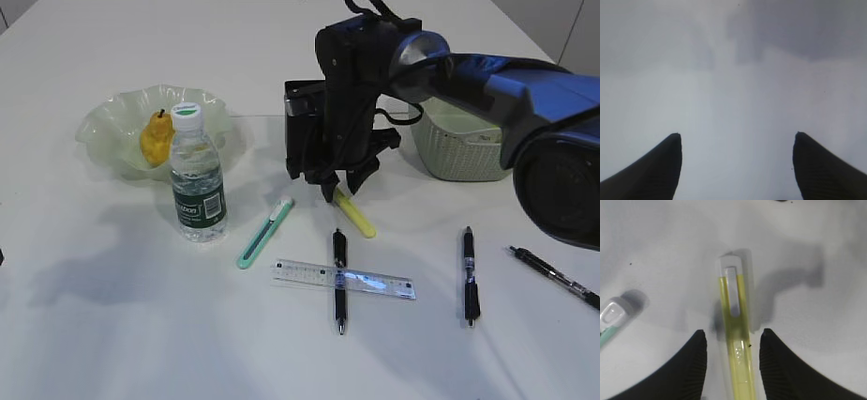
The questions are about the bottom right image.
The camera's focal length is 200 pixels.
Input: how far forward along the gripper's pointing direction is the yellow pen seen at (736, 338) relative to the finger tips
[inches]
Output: approximately 0.5 in
